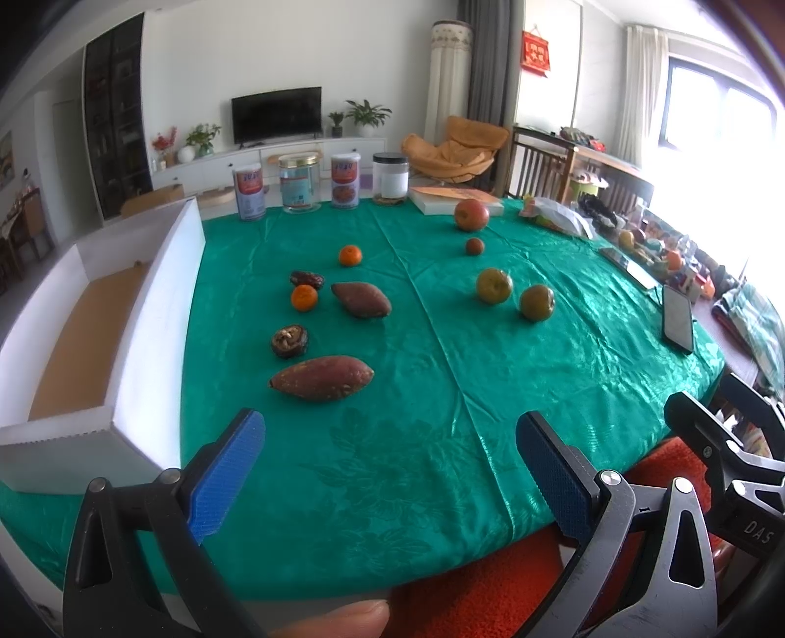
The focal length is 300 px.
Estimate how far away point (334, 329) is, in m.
0.341
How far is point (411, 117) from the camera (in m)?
2.541
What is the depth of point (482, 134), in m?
2.062
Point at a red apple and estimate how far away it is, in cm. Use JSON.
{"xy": [470, 213], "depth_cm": 53.4}
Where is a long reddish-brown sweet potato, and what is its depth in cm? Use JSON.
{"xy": [325, 377], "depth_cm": 24.8}
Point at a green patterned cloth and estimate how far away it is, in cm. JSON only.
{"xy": [402, 481], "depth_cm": 21.4}
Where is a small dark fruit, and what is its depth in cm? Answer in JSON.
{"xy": [290, 342], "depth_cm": 29.2}
